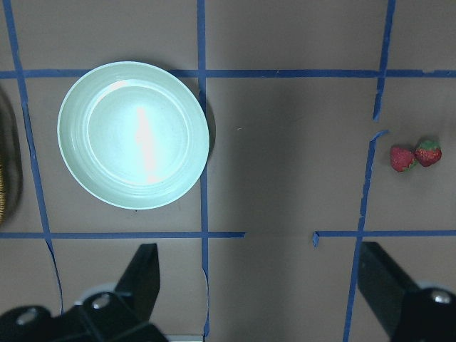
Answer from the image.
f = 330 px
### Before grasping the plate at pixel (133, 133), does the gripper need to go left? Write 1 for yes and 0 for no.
1

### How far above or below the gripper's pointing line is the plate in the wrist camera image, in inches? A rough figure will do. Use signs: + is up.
1

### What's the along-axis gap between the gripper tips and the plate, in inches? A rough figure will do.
12

